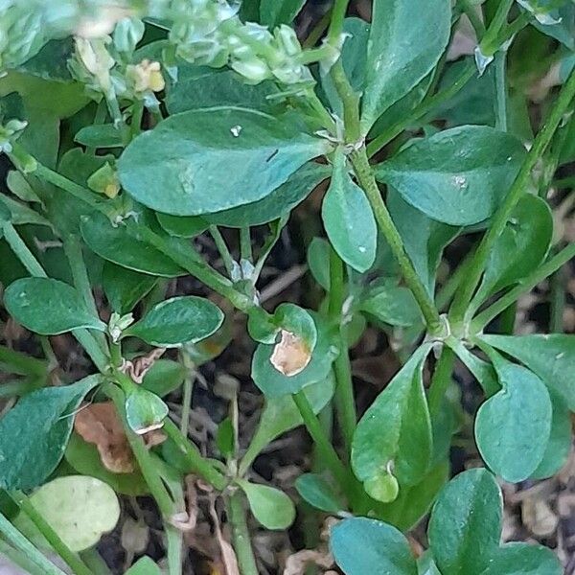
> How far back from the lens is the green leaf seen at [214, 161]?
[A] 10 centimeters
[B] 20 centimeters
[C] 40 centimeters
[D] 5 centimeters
[A] 10 centimeters
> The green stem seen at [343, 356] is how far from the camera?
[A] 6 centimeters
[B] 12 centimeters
[B] 12 centimeters
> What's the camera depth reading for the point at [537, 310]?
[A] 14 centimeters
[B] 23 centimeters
[A] 14 centimeters
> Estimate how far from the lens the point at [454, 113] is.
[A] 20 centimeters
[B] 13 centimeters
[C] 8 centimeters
[B] 13 centimeters
